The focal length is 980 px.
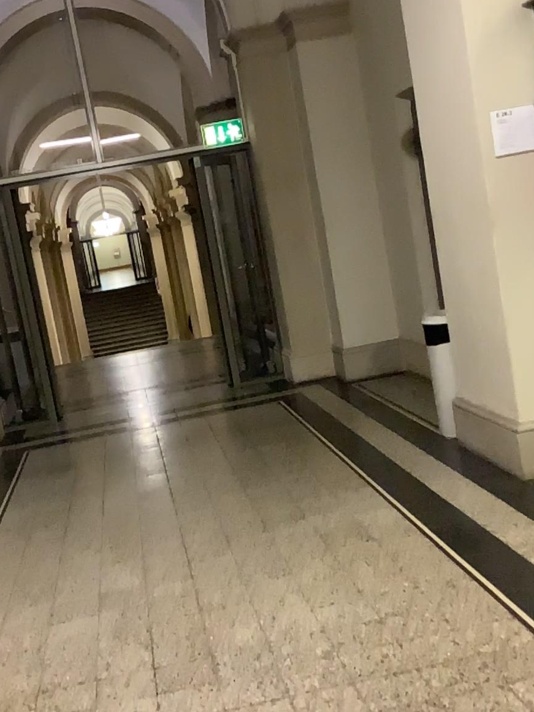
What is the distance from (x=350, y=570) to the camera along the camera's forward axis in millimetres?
3929

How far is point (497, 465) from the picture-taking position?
503 cm

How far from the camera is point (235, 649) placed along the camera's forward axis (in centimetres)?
336

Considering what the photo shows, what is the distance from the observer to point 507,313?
4761 millimetres

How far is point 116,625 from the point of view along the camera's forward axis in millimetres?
3726

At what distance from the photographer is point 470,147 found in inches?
184

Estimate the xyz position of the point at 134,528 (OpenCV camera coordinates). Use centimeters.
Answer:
(-67, 88, 492)

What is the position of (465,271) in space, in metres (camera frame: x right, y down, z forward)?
(0.99, -0.42, 4.96)

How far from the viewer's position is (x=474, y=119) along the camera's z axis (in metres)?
4.64

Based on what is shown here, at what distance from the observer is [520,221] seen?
4.66m

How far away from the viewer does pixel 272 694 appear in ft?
9.81
